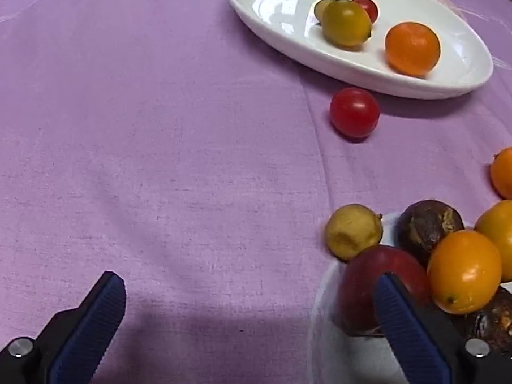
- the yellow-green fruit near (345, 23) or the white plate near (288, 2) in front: The yellow-green fruit.
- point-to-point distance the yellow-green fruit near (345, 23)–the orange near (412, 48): 5.5 cm.
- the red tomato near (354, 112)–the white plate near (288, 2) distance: 17.9 cm.
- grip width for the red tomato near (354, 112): 3.1 cm.
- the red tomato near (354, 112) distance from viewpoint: 19.1 cm.
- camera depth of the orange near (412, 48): 22.6 cm.
